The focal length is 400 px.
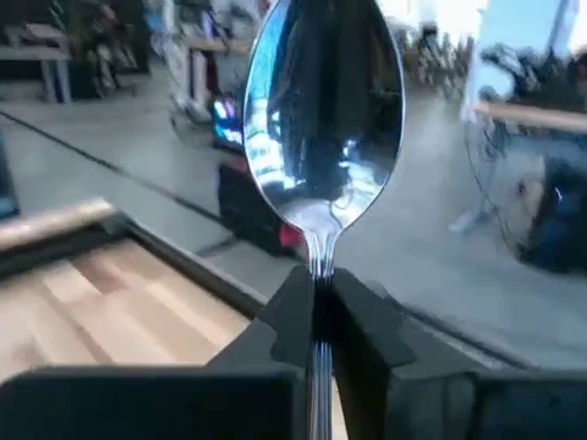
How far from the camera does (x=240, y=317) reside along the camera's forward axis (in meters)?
0.467

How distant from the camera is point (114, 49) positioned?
4.687 meters

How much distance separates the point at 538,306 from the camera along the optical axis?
5.774ft

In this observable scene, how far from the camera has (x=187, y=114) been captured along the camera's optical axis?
13.669 ft

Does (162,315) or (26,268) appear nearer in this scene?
(162,315)

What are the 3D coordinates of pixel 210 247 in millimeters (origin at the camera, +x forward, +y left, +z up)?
(2026, 424, -140)

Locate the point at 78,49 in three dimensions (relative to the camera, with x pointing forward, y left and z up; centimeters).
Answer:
(440.4, 243.9, 193.7)

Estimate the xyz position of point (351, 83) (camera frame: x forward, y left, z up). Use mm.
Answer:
(97, -14, 33)

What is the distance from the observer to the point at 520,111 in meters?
2.012

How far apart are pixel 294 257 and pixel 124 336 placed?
5.121ft

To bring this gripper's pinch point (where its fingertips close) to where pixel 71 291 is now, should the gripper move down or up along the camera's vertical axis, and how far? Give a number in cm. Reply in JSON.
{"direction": "down", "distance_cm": 7.2}

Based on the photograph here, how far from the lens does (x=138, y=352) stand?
40.5 centimetres

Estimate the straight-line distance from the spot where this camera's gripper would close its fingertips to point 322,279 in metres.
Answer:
0.014

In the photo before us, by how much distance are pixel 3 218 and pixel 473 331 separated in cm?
239.0

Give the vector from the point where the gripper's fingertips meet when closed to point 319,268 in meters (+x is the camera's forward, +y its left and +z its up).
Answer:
(-0.011, 0.001, 0.006)

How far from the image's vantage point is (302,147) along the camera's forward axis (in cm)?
9.9

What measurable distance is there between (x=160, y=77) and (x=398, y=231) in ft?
13.617

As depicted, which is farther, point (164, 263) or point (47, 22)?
point (47, 22)

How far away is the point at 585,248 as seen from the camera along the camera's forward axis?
1953 millimetres

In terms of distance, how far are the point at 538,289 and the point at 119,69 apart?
4906 mm

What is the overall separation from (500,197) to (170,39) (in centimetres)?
335.6

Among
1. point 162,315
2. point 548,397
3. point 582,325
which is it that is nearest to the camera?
point 548,397

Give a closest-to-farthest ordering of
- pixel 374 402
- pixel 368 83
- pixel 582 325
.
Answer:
1. pixel 374 402
2. pixel 368 83
3. pixel 582 325

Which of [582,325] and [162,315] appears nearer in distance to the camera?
[162,315]

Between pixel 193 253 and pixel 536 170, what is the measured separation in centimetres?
213.7

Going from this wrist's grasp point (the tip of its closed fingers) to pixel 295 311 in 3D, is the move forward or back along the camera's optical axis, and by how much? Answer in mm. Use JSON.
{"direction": "back", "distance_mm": 32}

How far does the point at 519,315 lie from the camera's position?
168.8 centimetres
